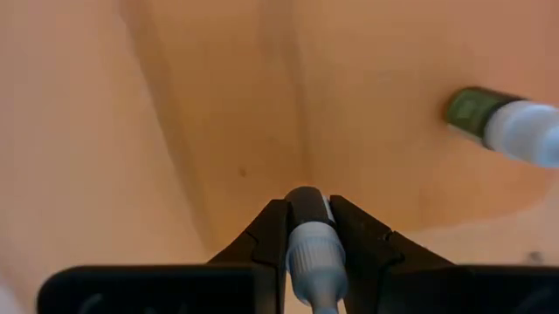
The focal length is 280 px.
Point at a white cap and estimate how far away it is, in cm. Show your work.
Location: (522, 126)
Edge pixels: (519, 159), (531, 102)
Apparent span = sqrt((531 - 519)**2 + (159 - 102)**2) = 58 px
True span ~ 1.7 cm
Depth = focal length * true span / apparent span = 280 * 1.7 / 58 = 8.2 cm
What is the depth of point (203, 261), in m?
0.131
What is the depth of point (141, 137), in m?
0.105
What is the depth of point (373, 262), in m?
0.064
